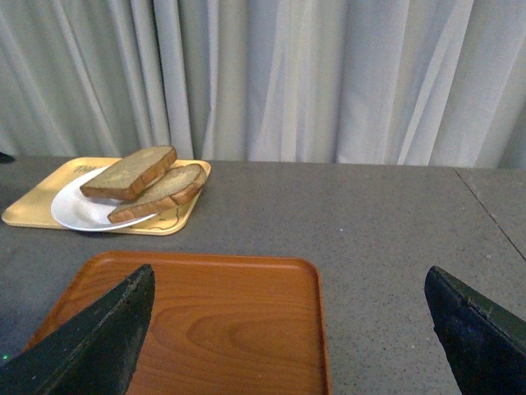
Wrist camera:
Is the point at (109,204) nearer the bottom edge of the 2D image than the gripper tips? No.
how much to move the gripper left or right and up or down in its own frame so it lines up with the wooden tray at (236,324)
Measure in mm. Move the gripper 38 mm left and 226 mm down.
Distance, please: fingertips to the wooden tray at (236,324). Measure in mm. The gap is 283 mm.
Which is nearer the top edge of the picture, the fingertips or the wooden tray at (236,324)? The fingertips are closer to the top edge than the wooden tray at (236,324).
